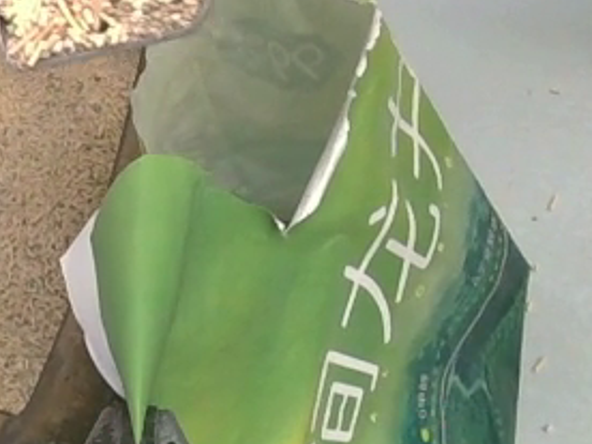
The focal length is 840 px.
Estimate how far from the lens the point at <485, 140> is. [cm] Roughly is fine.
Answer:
44
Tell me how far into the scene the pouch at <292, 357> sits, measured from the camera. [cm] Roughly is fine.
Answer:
19
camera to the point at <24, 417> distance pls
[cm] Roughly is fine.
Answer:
38
